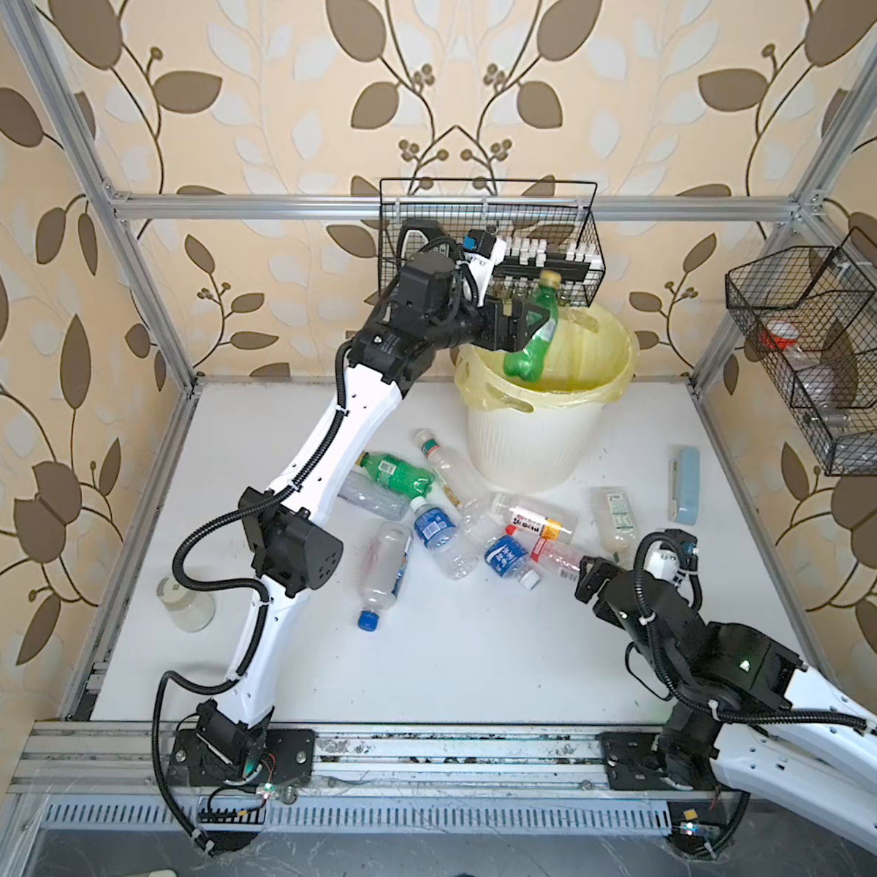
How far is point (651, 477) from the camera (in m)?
1.06
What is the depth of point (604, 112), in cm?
83.2
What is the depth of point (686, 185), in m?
0.92
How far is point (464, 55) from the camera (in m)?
0.77
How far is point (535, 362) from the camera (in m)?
0.82
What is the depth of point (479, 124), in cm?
84.3
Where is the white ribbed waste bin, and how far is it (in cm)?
(536, 444), 91.6 cm
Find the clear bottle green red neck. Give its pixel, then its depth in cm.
(452, 473), 102.6 cm
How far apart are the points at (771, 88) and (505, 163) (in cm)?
39.7
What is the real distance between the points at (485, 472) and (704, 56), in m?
0.73
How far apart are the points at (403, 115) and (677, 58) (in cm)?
40.3
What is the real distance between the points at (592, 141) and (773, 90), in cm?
26.1
